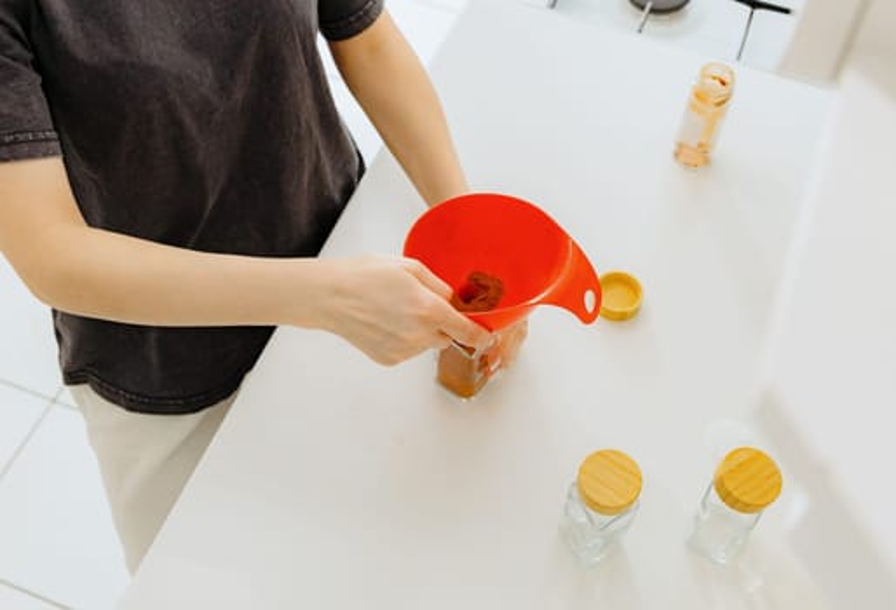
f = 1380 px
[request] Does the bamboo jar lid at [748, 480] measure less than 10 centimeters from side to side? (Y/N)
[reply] Y.
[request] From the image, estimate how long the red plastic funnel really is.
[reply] 15.4 centimeters.
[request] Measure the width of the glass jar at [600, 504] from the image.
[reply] 4.9 centimeters.
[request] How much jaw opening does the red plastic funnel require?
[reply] 10.1 centimeters.
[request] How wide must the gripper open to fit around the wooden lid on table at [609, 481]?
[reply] 4.6 centimeters.
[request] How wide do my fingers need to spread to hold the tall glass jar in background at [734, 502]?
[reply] 4.1 centimeters.
